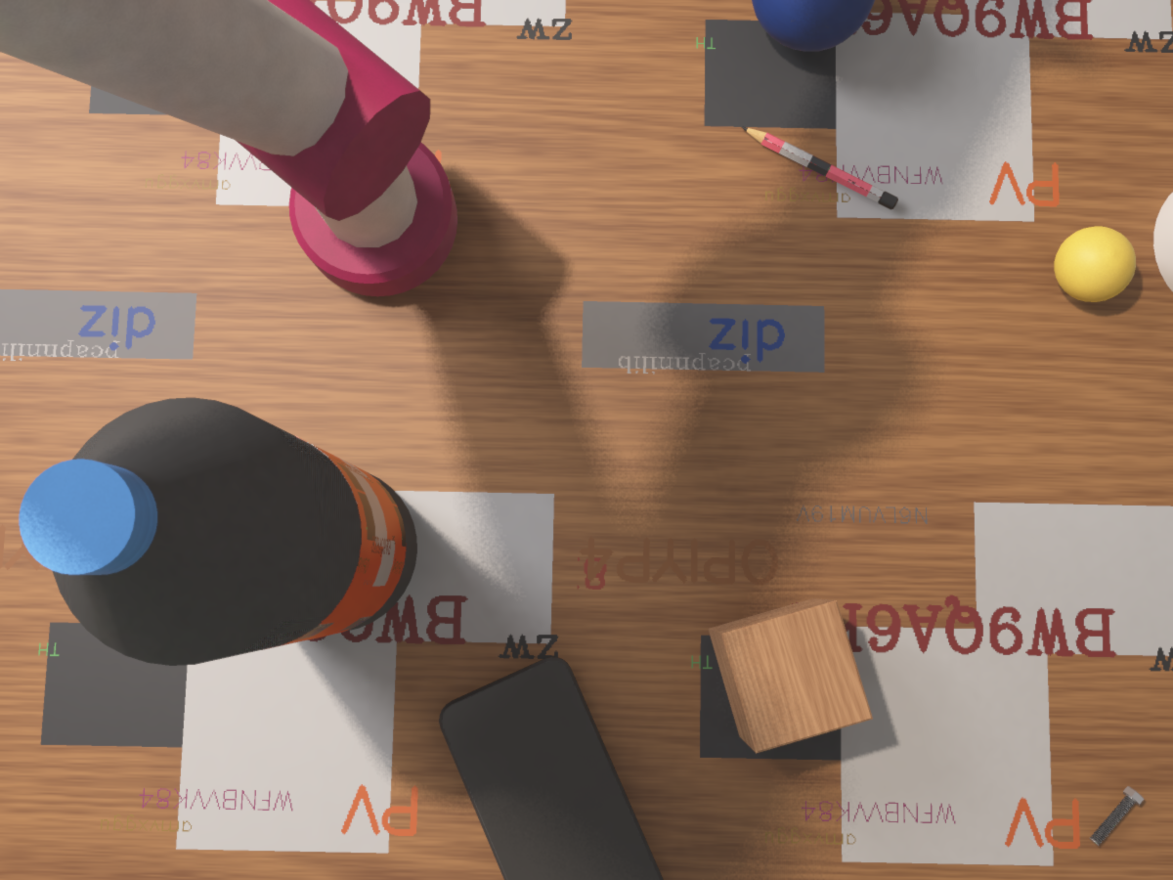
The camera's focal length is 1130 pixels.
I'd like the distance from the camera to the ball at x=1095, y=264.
58.6 cm.
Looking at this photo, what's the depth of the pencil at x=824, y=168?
62.3 cm.
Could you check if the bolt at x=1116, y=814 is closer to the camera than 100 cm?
Yes.
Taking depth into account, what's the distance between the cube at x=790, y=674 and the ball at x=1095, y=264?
26.5 cm.
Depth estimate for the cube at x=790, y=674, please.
53.9 cm.
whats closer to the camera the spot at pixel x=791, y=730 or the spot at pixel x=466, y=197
The spot at pixel x=791, y=730.
